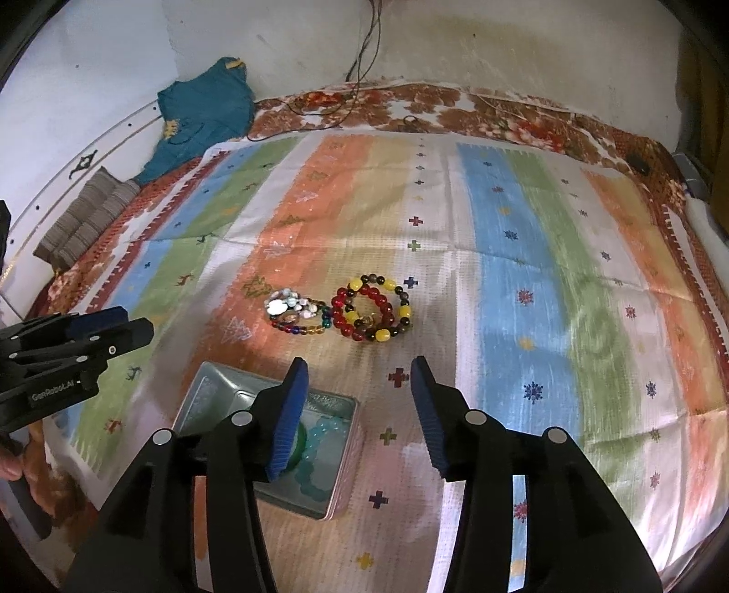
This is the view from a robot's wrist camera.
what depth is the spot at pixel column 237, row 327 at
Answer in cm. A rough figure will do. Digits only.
31
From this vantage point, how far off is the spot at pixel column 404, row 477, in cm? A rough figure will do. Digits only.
19
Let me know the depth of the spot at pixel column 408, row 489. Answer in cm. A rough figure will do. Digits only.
18
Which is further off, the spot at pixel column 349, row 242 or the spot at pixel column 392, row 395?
spot at pixel column 349, row 242
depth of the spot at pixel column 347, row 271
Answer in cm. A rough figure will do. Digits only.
34
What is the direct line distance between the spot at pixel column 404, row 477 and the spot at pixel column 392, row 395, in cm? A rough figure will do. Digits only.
8
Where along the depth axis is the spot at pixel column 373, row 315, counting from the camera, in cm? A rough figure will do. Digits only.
30
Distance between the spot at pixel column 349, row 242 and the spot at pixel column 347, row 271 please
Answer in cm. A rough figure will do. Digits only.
5
